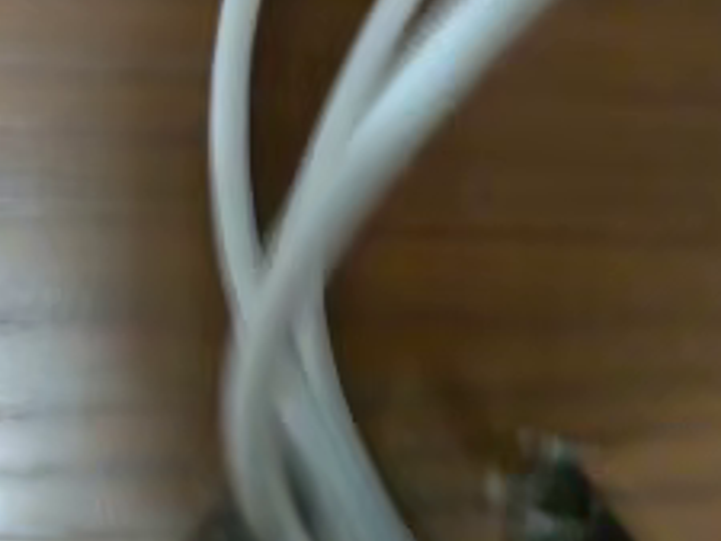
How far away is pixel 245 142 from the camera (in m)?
0.091

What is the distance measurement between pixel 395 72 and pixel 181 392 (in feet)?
0.117

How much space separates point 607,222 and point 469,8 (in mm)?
24

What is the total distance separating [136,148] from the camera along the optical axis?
0.091 m

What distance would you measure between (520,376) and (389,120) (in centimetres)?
2.9

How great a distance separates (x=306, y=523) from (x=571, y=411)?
28 millimetres

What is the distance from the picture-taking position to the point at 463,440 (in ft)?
0.336

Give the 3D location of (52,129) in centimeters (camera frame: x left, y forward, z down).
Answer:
(2.6, 9.0, -1.2)

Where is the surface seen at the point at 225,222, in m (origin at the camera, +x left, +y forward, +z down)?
(0.012, 0.092, -0.004)

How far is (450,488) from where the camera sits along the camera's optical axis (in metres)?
0.104

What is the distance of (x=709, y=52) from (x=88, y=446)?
0.068 m

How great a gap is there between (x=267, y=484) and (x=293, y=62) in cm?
3.6

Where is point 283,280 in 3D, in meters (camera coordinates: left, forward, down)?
(0.007, 0.094, 0.001)

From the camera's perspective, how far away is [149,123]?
0.090 metres

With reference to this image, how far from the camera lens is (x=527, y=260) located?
98mm

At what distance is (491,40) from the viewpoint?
9.0 cm

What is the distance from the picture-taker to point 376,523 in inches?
3.93

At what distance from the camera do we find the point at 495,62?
0.299ft
